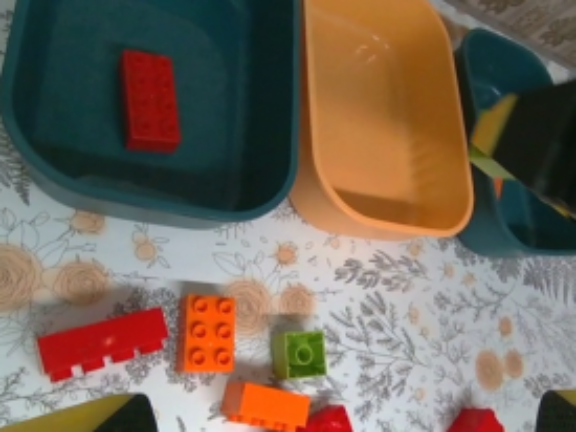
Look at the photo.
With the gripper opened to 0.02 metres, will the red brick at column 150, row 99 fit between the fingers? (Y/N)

N

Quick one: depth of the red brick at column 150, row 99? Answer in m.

0.312 metres

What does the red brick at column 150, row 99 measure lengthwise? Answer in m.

0.068 metres

